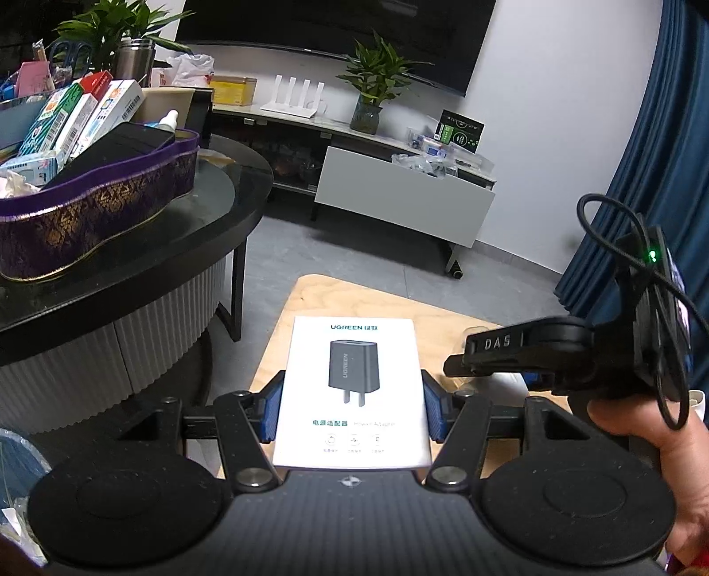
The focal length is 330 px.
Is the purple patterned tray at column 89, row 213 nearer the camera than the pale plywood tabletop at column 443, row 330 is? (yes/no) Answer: yes
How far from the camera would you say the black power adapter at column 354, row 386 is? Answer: 13 cm
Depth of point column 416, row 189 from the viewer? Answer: 107 cm
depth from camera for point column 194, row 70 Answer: 100 cm
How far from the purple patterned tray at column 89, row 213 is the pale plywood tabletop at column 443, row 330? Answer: 35 cm
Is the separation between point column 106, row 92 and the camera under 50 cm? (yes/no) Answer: yes
